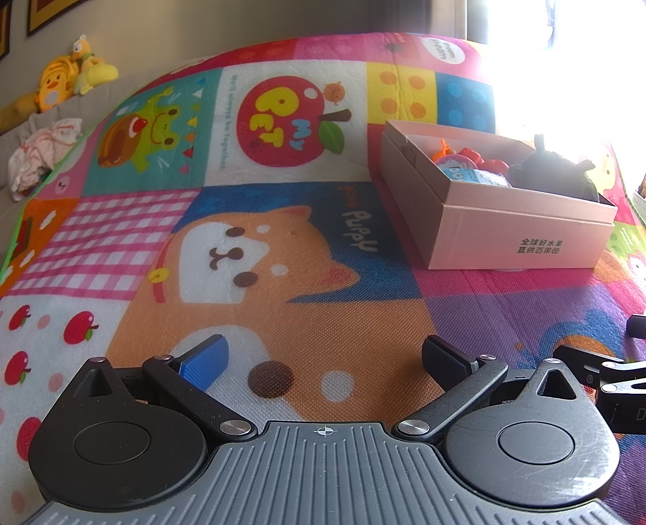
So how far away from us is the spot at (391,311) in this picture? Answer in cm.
17.7 cm

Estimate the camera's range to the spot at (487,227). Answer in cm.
18.3 cm

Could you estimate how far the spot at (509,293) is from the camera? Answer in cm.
18.7 cm

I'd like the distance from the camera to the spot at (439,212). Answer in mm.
183 mm

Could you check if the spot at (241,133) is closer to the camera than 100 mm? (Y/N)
N

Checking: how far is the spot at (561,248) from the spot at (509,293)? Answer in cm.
7.3 cm

